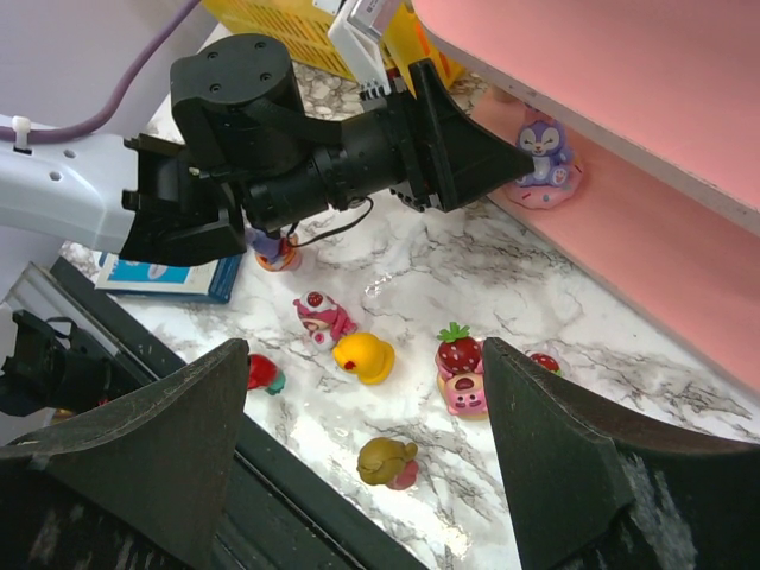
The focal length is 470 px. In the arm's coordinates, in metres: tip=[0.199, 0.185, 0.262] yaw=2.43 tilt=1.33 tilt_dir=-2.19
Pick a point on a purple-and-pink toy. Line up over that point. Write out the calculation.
Purple-and-pink toy: pixel (552, 183)
Where the gripper would land: (499, 438)
Error right in the picture ≈ 0.073 m
Error up in the picture ≈ 0.180 m
Picture right, in the arm's axes = (cos(yaw), sin(yaw)) = (cos(2.43), sin(2.43)) = (-0.757, 0.653)
Picture up, in the arm's axes = (-sin(yaw), cos(yaw)) = (-0.653, -0.757)
Move = error right * picture right + error up * picture up = 0.073 * (-0.757, 0.653) + 0.180 * (-0.653, -0.757) = (-0.173, -0.089) m
New position = tip + move = (0.199, 0.185) + (-0.173, -0.089) = (0.026, 0.096) m
Distance to move = sqrt((-0.173)^2 + (-0.089)^2) = 0.195 m
Lined up to begin with (within 0.02 m)? 0.195 >= 0.02, so no
